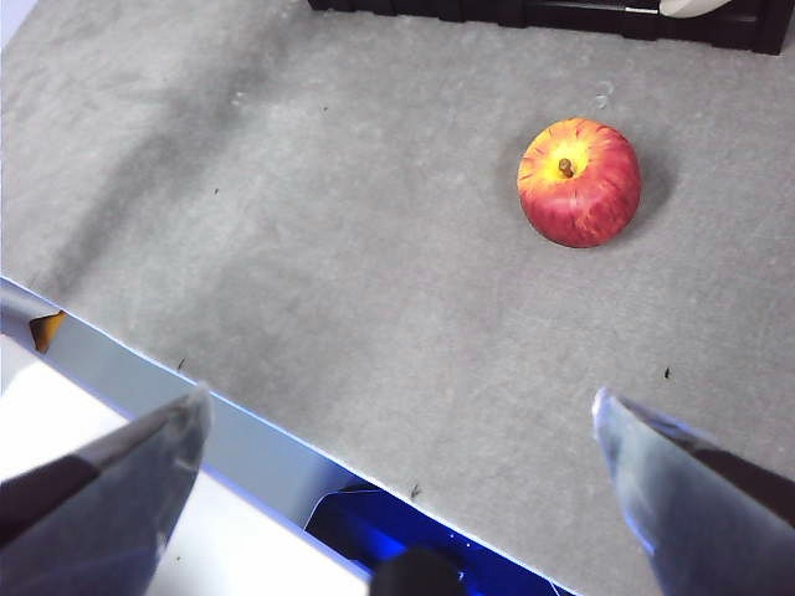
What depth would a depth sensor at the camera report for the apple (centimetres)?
The camera is 31.2 cm from the apple.
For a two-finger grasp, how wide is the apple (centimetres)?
6.8 cm, roughly.
